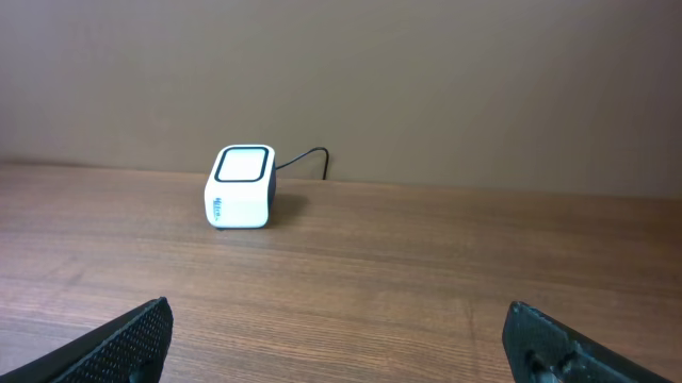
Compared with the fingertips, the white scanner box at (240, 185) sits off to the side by 0.138m to the left.
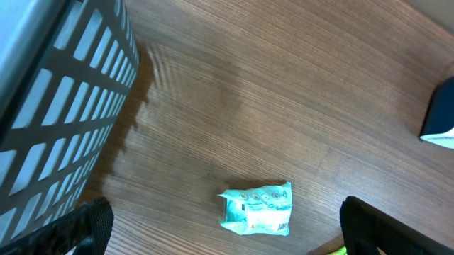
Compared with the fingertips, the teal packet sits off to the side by 0.041m to the right.
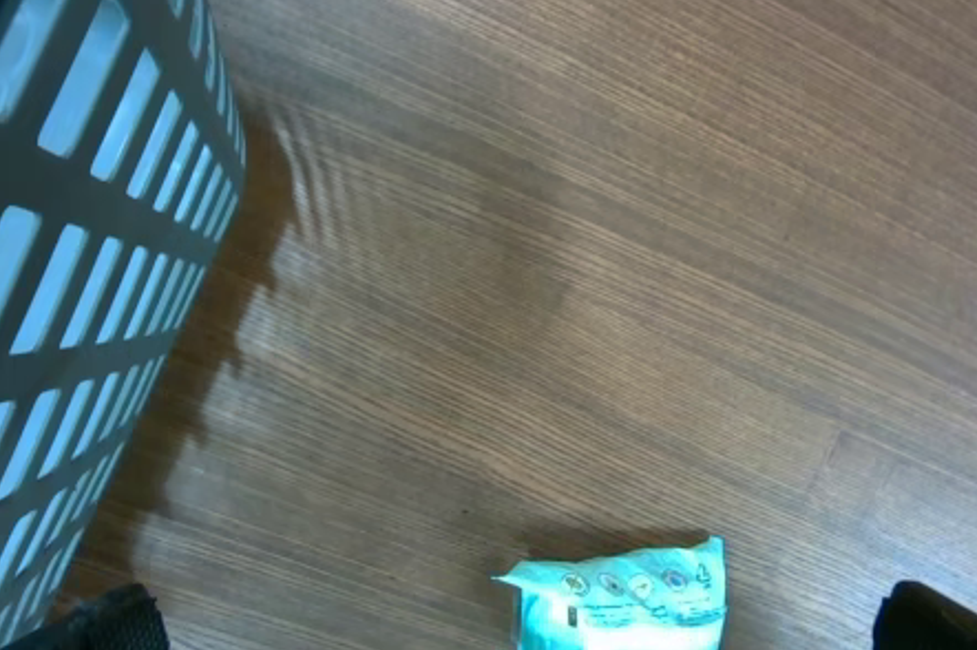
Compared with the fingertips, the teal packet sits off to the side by 0.041m to the right.
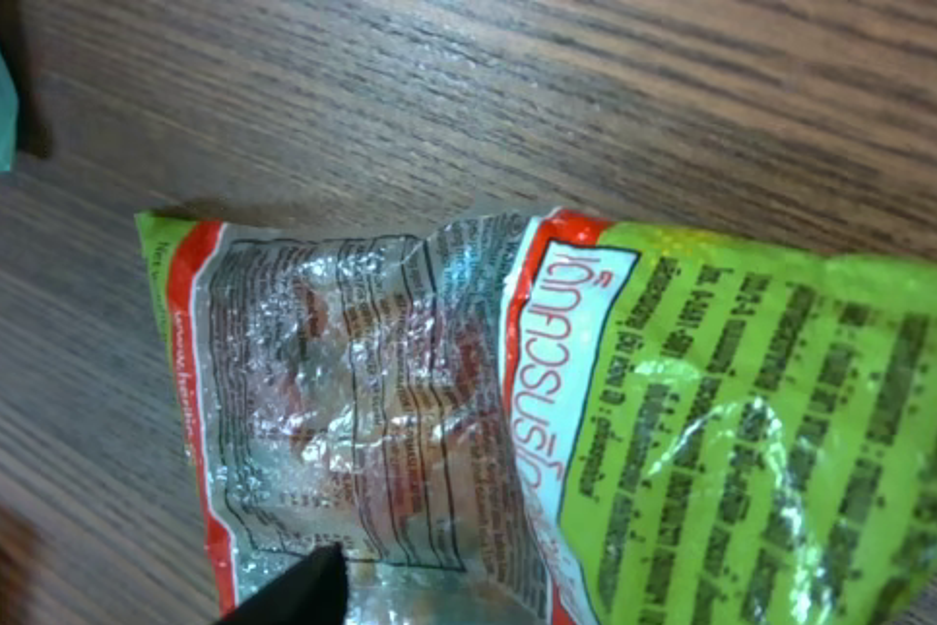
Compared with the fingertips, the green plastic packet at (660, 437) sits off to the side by 0.014m to the right.
